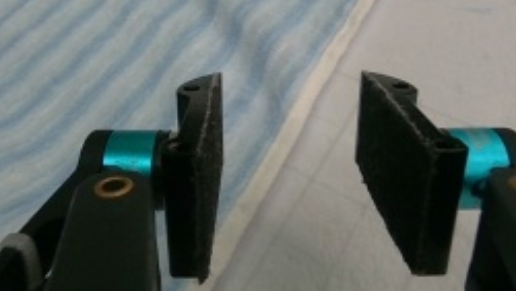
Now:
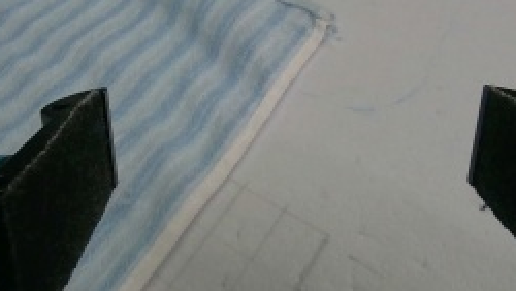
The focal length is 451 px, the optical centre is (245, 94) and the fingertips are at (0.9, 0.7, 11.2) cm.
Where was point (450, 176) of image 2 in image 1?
out of view
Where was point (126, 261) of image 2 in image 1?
[254, 152]
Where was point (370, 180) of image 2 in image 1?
[502, 73]
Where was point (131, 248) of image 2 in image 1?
[256, 140]
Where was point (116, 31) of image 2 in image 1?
out of view
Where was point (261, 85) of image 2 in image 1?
out of view
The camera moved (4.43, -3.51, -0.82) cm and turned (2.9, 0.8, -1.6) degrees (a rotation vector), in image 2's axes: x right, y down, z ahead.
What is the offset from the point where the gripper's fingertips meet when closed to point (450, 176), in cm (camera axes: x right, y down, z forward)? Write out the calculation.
Same point in image 1: out of view, so can't triangulate
Estimated depth ~ 18.7 cm
Right of the camera = (x - centre x) * depth / focal length = (450 - 245) * 18.7 / 451 = 8.5 cm
Down from the camera = (y - centre y) * depth / focal length = (176 - 94) * 18.7 / 451 = 3.4 cm
Offset = (right, down, depth) - fingertips = (8.5, 3.4, 18.7) - (0.9, 0.7, 11.2) = (7.6, 2.7, 7.5) cm
Between the fingers? no
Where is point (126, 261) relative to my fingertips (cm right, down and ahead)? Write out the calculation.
Same point in image 1: (254, 152)
Lens distortion: small
Corrected for the turn = (254, 152) rotated by (-2.9, -0.8, 1.6) degrees = (246, 176)
Parallax in x = 246 - 126 = 120 px
Pixels from centre = 246 - 245 = 1 px
Depth = (focal length * move right - pixels from centre * move ahead) / parallax = (451 * 4.43 - 1 * (-0.82)) / 120 = (1997.93 - (-0.82)) / 120 = 1998.75 / 120 = 16.7 cm
Right of the camera = (x - centre x) * depth / focal length = (126 - 245) * 16.7 / 451 = -4.4 cm
Down from the camera = (y - centre y) * depth / focal length = (261 - 94) * 16.7 / 451 = 6.2 cm
Offset = (right, down, depth) - fingertips = (-4.4, 6.2, 16.7) - (0.9, 0.7, 11.2) = (-5.3, 5.5, 5.5) cm
Between the fingers? no
